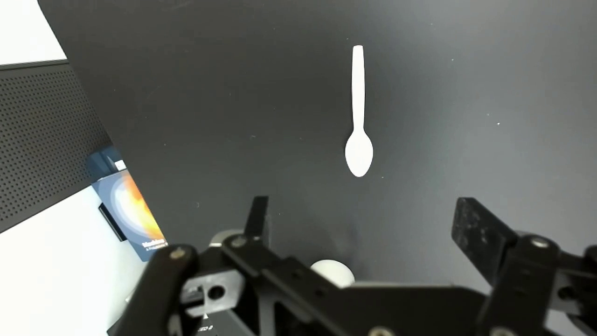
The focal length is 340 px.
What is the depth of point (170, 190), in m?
0.490
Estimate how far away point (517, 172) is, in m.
0.385
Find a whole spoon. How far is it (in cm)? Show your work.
Location: (359, 151)
Edge pixels: (359, 45), (359, 177)
Size in the image = 177 − 45 = 132 px
True size ≈ 15.1 cm
Distance = focal length × true size / size in the image = 340 × 15.1 / 132 = 38.9 cm
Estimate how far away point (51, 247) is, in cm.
75.5
